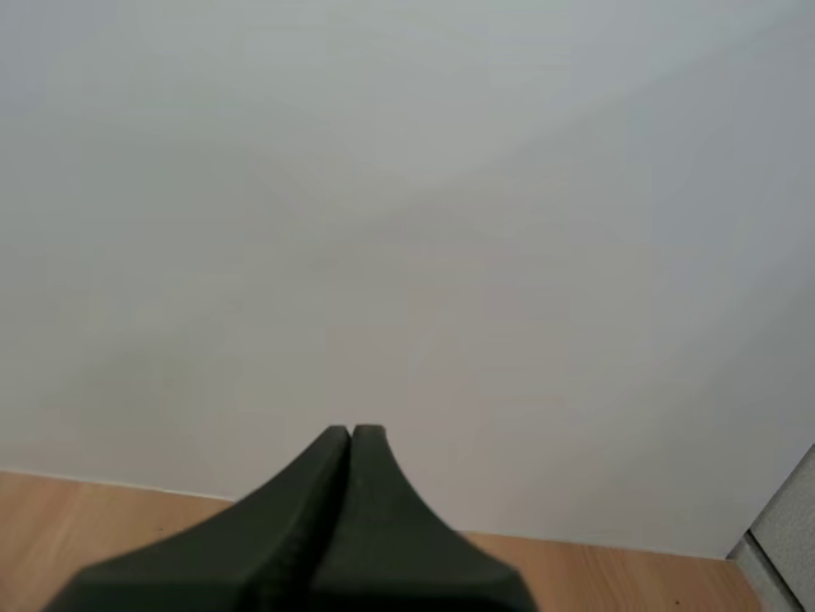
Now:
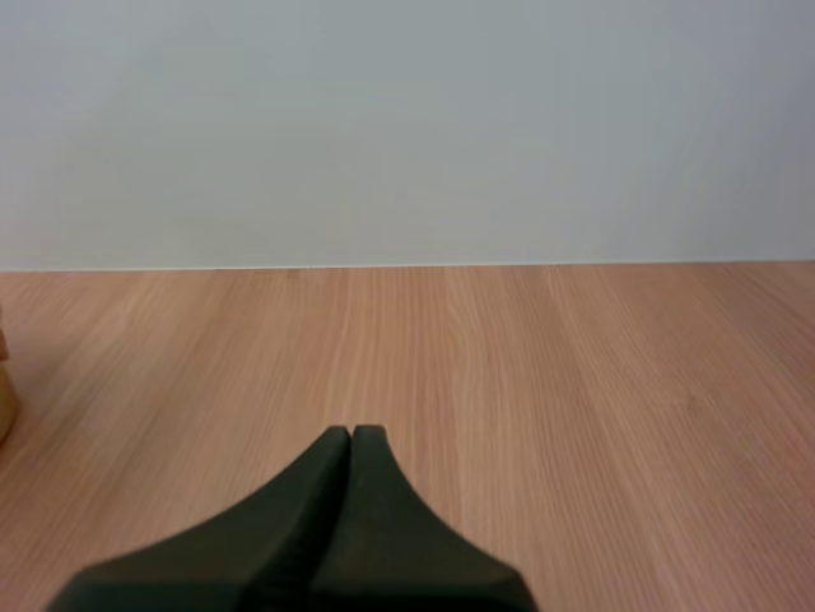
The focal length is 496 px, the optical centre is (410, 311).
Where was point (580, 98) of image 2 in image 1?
[479, 429]
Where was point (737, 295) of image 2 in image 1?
[585, 587]
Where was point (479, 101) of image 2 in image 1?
[400, 419]
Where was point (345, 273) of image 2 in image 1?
hidden
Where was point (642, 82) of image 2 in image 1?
[528, 426]
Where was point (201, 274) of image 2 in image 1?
[137, 495]
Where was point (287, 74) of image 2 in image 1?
[245, 378]
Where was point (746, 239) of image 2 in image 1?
[602, 529]
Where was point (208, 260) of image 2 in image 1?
[145, 482]
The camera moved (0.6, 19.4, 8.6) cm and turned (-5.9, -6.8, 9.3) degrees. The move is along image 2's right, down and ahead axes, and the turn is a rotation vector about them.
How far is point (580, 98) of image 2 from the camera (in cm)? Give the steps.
Match in image 1: (479, 429)
Lens distortion: small
Without the rotation = (479, 429) rotated by (5.9, 6.8, -9.3) degrees = (553, 361)
Shift in y = 361 - 98 = 263 px
Pixels from centre = 361 - 311 = 50 px
Depth = (focal length × move down - pixels from centre × move ahead) / shift = (496 × 19.4 - 50 × 8.6) / 263 = (9622.4 - 430) / 263 = 9192.4 / 263 = 35.0 cm
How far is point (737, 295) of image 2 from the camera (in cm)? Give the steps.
Match in image 1: (585, 587)
Lens distortion: small
Without the rotation = (585, 587) rotated by (5.9, 6.8, -9.3) degrees = (683, 500)
Shift in y = 500 - 295 = 205 px
Pixels from centre = 500 - 311 = 189 px
Depth = (focal length × move down - pixels from centre × move ahead) / shift = (496 × 19.4 - 189 × 8.6) / 205 = (9622.4 - 1625.4) / 205 = 7997 / 205 = 39.0 cm
